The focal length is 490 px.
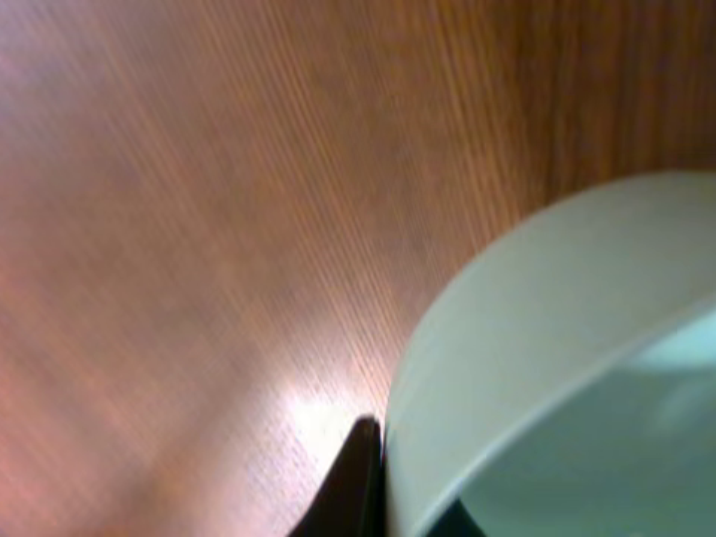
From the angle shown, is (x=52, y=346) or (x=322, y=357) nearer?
(x=322, y=357)

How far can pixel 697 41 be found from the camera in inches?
4.32

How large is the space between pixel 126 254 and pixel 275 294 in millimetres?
52

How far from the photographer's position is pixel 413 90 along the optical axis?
0.416ft

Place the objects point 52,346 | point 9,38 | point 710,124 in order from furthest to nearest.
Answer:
point 52,346
point 9,38
point 710,124

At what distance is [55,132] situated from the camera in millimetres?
151

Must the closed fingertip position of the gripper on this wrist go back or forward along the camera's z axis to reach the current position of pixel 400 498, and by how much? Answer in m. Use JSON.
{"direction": "back", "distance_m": 0.030}

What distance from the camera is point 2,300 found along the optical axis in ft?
0.618

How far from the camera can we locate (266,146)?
0.464 feet

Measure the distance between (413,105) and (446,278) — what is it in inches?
2.12

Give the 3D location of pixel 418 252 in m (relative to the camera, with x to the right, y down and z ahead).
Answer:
(0.019, -0.005, 0.150)

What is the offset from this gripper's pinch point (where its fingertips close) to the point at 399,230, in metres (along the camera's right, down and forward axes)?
(0.007, -0.045, 0.052)

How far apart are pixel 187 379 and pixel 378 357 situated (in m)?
0.077

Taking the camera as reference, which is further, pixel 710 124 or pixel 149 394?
pixel 149 394

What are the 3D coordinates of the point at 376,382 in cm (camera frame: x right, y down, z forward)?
(0.7, 4.2, 17.8)

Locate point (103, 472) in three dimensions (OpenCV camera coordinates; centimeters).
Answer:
(-11.7, 9.5, 23.1)

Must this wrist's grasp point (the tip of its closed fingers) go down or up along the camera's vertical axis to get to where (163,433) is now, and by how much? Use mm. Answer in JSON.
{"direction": "down", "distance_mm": 36}

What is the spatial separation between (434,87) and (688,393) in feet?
0.369

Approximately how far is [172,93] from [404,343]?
0.345 ft

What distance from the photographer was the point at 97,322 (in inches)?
7.32

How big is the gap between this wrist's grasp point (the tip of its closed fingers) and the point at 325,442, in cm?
11.1

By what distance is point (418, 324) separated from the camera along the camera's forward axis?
0.162 metres

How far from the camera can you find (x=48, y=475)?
0.239m

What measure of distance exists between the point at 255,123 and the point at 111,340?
0.107m

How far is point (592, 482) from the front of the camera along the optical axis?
13.0 centimetres

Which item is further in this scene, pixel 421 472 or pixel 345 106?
pixel 345 106

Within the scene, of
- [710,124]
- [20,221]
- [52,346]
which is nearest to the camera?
[710,124]
